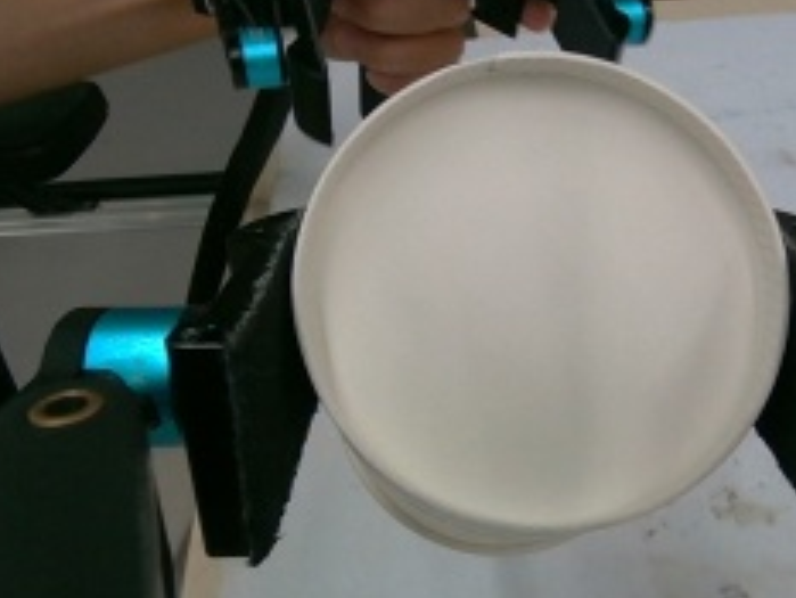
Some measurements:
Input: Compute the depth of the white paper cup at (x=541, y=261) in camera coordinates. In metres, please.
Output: Around 0.094 metres.
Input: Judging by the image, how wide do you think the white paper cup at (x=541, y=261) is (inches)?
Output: Around 2.4 inches.
